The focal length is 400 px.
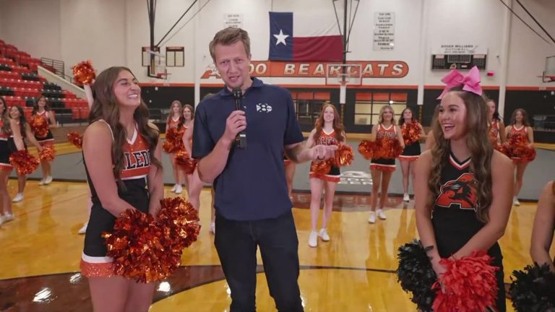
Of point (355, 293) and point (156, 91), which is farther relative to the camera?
point (156, 91)

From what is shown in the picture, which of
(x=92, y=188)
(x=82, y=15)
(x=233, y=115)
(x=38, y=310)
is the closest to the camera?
(x=233, y=115)

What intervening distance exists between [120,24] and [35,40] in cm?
471

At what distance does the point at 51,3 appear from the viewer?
19500mm

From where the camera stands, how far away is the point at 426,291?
68.7 inches

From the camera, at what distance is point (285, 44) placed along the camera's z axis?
1559cm

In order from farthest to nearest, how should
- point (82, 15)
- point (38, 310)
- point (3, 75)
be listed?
point (82, 15), point (3, 75), point (38, 310)

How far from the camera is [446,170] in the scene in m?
1.83

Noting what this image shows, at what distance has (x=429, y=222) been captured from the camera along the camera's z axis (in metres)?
1.86

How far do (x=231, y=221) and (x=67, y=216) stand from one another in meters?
4.52

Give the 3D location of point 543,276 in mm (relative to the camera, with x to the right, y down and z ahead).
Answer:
(993, 449, 1474)

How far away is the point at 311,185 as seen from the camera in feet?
15.0

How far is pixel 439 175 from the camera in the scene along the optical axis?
1.82 metres

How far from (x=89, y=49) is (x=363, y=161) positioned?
50.1 ft

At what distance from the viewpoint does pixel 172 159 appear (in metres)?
7.06

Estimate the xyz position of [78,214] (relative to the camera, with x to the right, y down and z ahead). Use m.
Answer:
(-2.77, 0.81, 5.49)

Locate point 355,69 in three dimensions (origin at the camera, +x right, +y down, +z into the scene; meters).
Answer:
(3.47, -3.82, 17.50)

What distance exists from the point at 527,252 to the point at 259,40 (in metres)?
16.2

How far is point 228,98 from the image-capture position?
5.85 ft

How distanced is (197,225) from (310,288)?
4.93ft

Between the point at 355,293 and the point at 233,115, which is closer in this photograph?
the point at 233,115

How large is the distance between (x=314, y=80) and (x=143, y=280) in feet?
57.4
